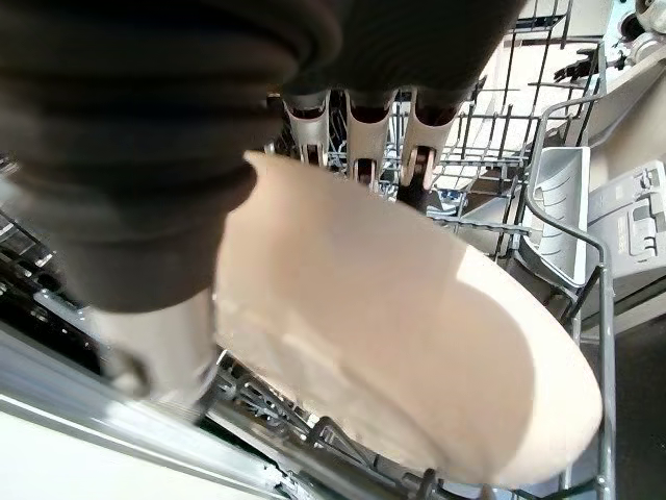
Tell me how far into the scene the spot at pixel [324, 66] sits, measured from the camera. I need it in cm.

6.7

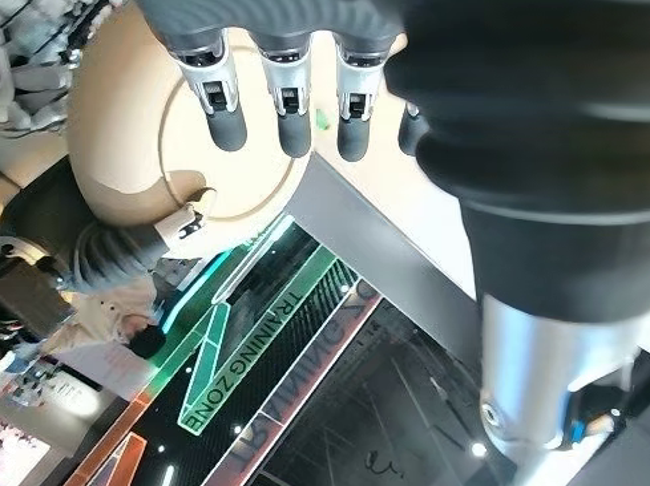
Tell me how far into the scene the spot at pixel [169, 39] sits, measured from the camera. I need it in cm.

9.8

